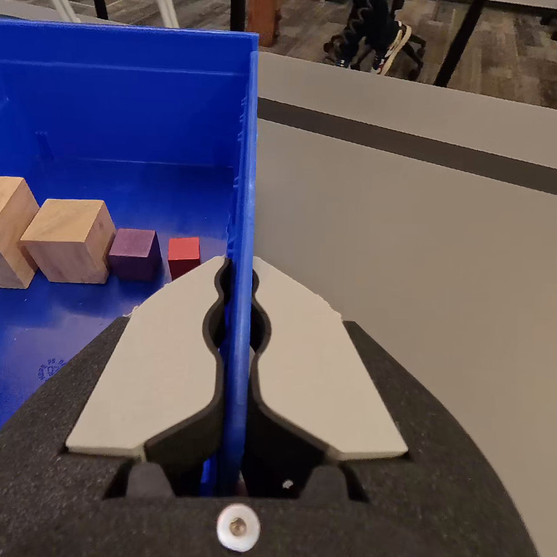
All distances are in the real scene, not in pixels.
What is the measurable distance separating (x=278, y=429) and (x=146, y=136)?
0.29m

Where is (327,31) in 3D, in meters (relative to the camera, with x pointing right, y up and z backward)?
(0.354, 1.935, -2.864)

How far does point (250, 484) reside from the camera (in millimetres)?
158

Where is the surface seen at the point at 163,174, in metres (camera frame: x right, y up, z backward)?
(-0.104, 0.091, -0.299)

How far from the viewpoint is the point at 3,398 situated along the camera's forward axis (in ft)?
0.53

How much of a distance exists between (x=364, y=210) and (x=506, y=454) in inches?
7.56

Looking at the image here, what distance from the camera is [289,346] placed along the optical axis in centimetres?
8.6

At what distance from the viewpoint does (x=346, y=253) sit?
0.27m

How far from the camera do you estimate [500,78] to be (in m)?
2.52

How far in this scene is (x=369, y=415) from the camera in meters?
0.07

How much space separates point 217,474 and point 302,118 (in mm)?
383

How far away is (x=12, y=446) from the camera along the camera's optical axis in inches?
2.20

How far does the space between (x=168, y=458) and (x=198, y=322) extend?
35 mm

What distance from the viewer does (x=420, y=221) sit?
0.995ft

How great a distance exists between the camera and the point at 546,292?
0.883 ft

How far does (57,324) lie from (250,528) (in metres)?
0.20

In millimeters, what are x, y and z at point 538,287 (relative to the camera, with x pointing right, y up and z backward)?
(180, -8, -271)
